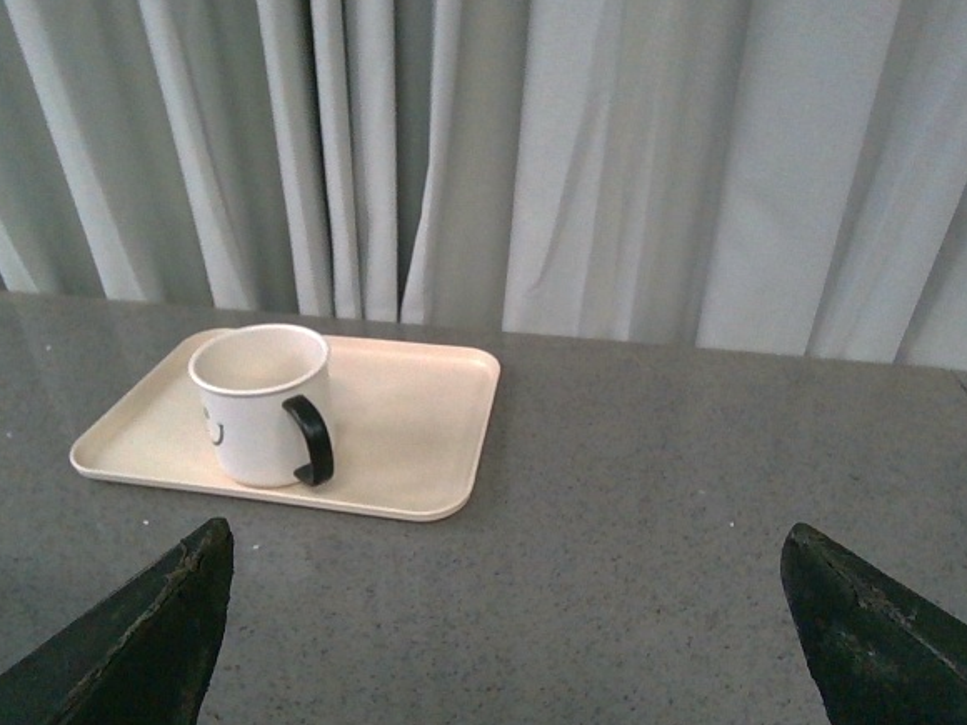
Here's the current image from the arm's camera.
the mug max extent:
0.12 metres
gripper opening for the mug:
0.08 metres
viewer distance to the mug:
0.44 metres
